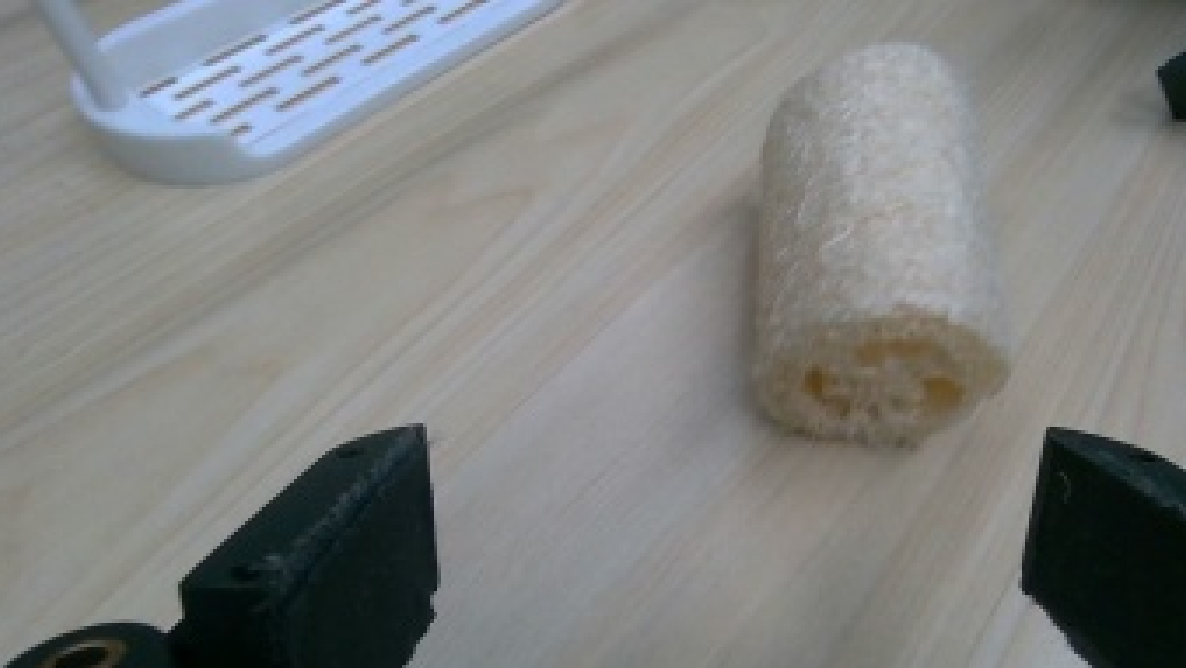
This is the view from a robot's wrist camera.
<question>Could you tell me the width of the loofah roll @ (872,239) (mm)? No need to be exact. Answer in JSON.</question>
<answer>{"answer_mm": 42}</answer>
<question>Determine the length of the loofah roll @ (872,239). (Unit: mm) No need to be exact. Answer in JSON.</question>
<answer>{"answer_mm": 86}</answer>
<question>Can you tell how far the loofah roll @ (872,239) is from the camera (mm)? No need to be exact. Answer in JSON.</question>
<answer>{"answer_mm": 137}</answer>
